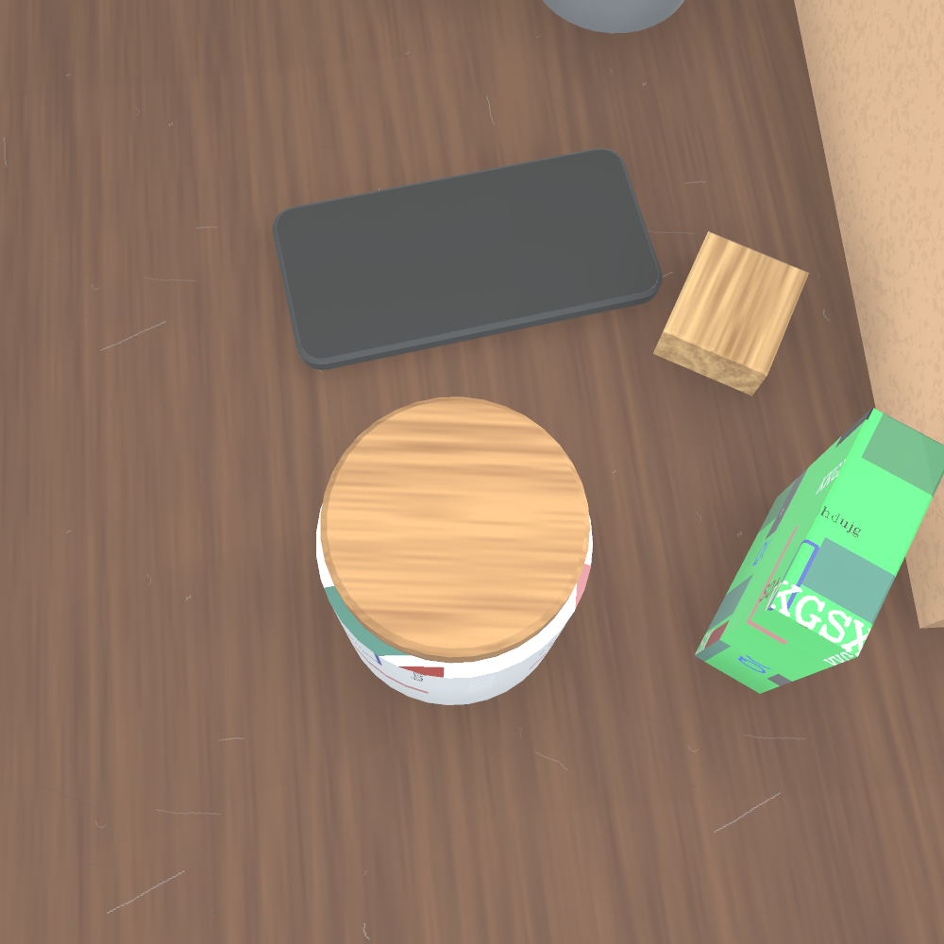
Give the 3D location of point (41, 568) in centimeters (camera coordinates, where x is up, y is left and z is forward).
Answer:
(-3.6, 15.8, 37.7)

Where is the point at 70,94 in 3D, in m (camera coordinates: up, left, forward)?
(0.163, 0.173, 0.443)

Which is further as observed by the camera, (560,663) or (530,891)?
(560,663)

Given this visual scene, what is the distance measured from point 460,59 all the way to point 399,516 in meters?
0.261

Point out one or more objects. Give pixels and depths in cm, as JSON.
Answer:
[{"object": "block", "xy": [732, 313], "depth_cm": 39.2}, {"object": "phone", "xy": [463, 258], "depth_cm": 41.3}]

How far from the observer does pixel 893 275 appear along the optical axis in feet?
1.264

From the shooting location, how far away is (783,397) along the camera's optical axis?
0.406 metres

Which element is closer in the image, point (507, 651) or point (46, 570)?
point (507, 651)

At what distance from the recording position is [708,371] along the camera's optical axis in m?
0.403

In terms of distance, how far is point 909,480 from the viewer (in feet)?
0.975

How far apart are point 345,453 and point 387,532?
0.087 feet

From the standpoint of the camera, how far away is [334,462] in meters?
0.393

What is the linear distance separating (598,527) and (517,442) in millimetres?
109

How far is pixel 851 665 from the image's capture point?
1.226ft

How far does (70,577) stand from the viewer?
37.6cm

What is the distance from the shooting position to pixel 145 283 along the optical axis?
415mm

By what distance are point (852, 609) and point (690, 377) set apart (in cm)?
14.6

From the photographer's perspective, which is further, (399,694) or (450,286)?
(450,286)
